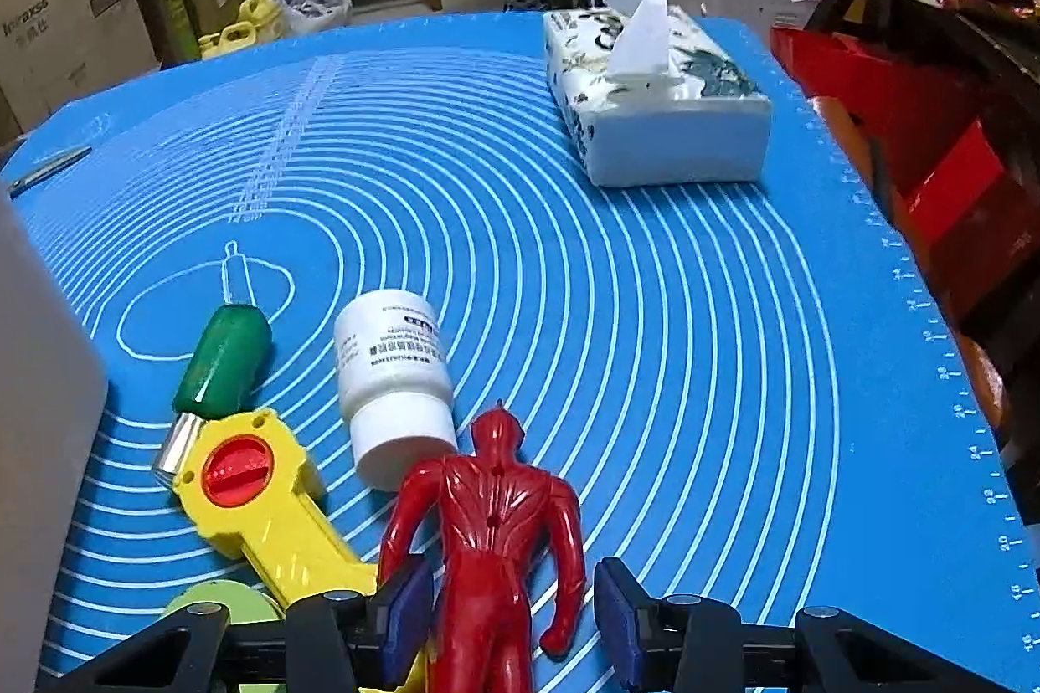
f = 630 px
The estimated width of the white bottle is 3.7 cm.
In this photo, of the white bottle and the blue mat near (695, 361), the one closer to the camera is the white bottle.
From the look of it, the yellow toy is 18.1 cm from the camera.
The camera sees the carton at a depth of 65.5 cm.
